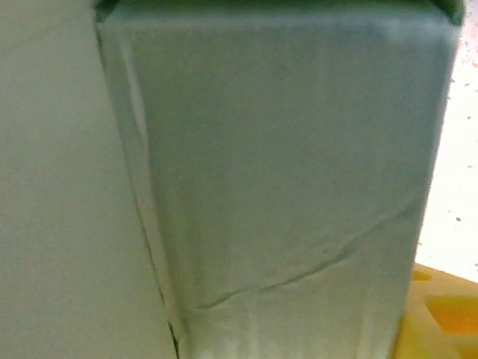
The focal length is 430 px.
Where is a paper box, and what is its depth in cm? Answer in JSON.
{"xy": [278, 60], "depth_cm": 4.7}
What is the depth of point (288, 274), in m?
0.061
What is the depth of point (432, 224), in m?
0.182
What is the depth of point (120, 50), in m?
0.046
